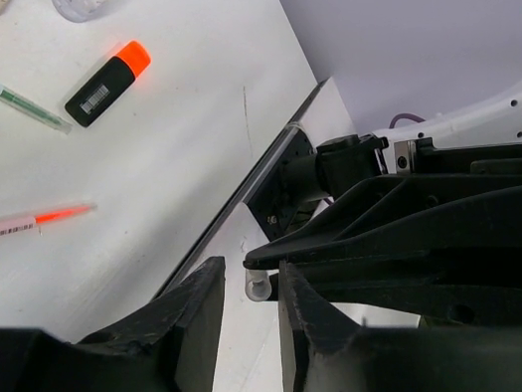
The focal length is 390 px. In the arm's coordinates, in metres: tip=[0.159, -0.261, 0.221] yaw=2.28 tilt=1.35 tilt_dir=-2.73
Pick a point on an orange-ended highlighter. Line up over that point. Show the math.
Orange-ended highlighter: at (119, 72)
Spot straight below the gripper: (21, 304)
Error right in the image ≈ 0.034 m
Error up in the image ≈ 0.209 m
Image right, in the arm's axes = (cos(yaw), sin(yaw)) = (cos(2.28), sin(2.28)) = (-0.651, 0.759)
Image up, in the arm's axes = (-sin(yaw), cos(yaw)) = (-0.759, -0.651)
Move = error right × image right + error up × image up = 0.034 × (-0.651, 0.759) + 0.209 × (-0.759, -0.651) = (-0.181, -0.110) m
Goal = tip + move = (0.159, -0.261) + (-0.181, -0.110) = (-0.022, -0.371) m
Distance to move = √((-0.181)² + (-0.110)²) = 0.212 m
Lined up before moving (within 0.02 m)? 0.212 ≥ 0.02, so no
